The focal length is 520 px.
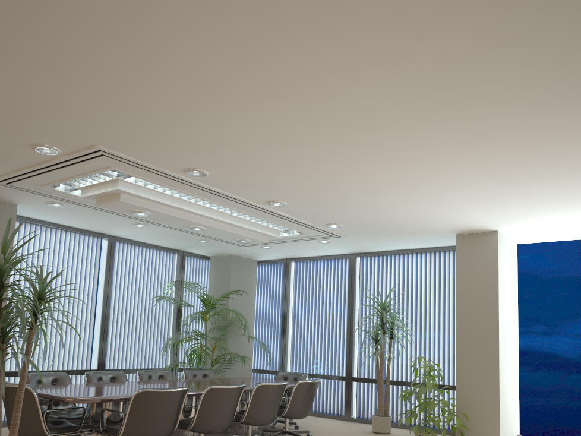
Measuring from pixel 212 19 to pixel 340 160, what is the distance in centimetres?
224

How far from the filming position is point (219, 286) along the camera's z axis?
1041 centimetres

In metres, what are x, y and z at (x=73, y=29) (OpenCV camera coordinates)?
(-1.21, -1.04, 3.07)

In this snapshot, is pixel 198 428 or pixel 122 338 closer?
pixel 198 428

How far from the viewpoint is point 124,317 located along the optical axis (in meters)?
9.09

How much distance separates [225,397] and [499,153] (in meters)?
3.70

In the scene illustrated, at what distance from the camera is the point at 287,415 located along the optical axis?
6.84m

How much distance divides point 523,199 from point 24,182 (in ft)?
18.4

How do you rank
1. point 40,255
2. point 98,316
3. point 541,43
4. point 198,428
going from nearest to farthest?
point 541,43 < point 198,428 < point 40,255 < point 98,316

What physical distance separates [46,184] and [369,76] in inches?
168

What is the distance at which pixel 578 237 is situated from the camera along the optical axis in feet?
25.0

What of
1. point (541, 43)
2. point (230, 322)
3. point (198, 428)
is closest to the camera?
point (541, 43)

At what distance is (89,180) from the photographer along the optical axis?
236 inches

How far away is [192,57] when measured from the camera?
330 cm

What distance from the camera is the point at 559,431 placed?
1137 inches

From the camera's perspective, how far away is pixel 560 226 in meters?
7.01

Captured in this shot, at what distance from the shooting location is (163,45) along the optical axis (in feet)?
10.4

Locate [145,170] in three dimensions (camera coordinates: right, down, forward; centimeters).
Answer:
(-148, -48, 542)

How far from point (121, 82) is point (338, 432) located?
20.5 ft

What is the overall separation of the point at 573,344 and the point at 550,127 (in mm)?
30610

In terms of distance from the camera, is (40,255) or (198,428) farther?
(40,255)

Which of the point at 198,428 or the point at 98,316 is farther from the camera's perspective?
the point at 98,316

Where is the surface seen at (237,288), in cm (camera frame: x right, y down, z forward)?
(-106, 142, 1040)
